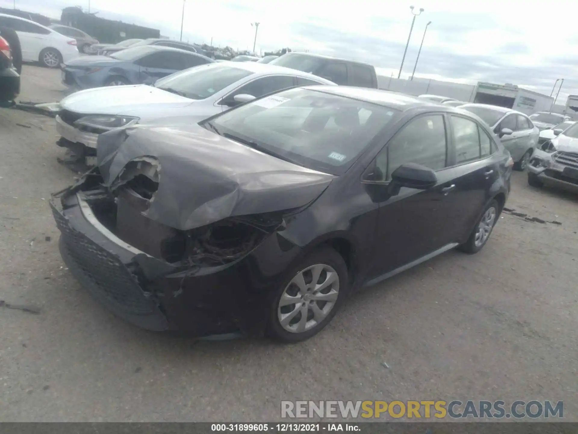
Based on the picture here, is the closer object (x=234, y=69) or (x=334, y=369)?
(x=334, y=369)

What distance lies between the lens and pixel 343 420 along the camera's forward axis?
2621 mm

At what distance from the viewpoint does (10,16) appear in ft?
52.8

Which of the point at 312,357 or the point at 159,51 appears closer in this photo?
the point at 312,357

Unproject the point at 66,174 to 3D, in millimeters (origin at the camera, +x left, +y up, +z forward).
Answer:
(2821, 541, 5703)

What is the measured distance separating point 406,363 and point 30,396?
92.2 inches

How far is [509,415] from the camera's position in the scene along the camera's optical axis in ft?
9.53

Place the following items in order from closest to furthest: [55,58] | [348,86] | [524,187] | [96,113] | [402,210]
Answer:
[402,210]
[348,86]
[96,113]
[524,187]
[55,58]

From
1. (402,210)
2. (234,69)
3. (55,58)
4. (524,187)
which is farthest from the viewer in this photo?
(55,58)

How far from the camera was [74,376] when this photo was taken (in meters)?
2.54

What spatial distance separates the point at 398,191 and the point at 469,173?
1.35m

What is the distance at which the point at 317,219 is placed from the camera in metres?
2.84

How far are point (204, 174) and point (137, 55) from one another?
8.72 m

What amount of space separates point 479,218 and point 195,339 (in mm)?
3575

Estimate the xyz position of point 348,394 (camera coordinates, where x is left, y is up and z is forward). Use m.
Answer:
(-0.37, -1.10, 2.79)

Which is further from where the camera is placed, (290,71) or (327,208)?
(290,71)

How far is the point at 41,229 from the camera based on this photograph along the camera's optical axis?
4.09 m

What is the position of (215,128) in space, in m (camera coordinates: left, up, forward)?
(0.64, 0.78, 3.93)

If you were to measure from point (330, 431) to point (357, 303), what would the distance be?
1425mm

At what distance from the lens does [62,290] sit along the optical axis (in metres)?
3.26

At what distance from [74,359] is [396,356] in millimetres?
2132

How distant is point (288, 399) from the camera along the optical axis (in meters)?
2.66

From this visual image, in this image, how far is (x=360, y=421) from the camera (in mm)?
2643
